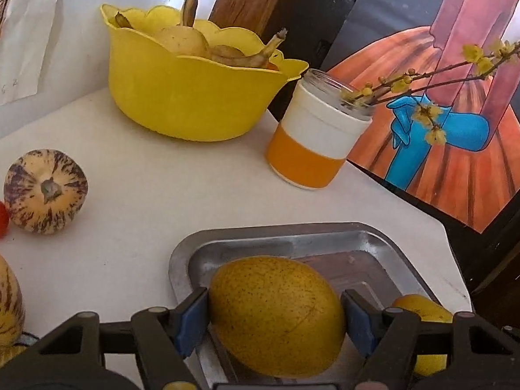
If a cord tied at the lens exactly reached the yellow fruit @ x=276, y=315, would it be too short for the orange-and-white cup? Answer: Yes.
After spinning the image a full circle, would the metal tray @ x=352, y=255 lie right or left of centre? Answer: Right.
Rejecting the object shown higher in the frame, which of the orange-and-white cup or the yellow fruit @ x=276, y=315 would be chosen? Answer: The yellow fruit.
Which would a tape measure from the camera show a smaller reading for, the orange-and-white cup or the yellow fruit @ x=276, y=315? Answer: The yellow fruit.
